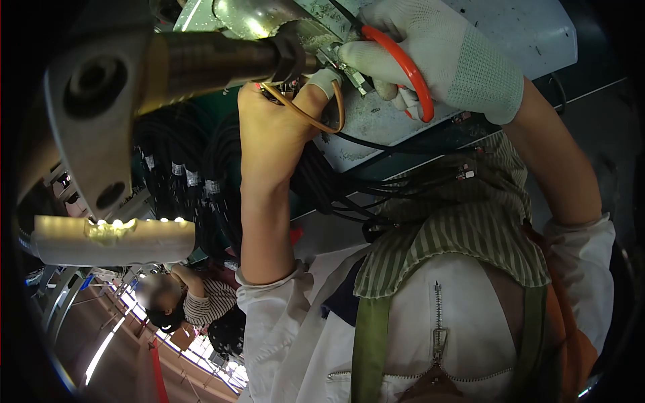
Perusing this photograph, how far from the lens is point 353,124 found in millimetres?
193

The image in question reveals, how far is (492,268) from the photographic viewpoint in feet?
0.382

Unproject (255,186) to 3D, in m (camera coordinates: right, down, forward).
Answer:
(-0.064, -0.013, 0.159)

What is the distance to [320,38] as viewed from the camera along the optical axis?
0.095 m

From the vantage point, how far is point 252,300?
25.1 cm

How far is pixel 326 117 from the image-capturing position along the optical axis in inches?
7.78

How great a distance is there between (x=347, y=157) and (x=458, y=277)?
0.520 feet

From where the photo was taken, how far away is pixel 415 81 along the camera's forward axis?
90mm

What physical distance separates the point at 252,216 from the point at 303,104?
111mm

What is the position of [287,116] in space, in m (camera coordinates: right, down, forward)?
(-0.032, -0.058, 0.128)

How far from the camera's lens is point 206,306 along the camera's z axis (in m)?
0.804

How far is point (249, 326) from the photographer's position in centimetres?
23.1

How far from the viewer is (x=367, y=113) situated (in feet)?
0.596

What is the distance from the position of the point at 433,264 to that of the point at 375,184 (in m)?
0.120

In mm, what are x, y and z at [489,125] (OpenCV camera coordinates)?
(152, -76, 150)
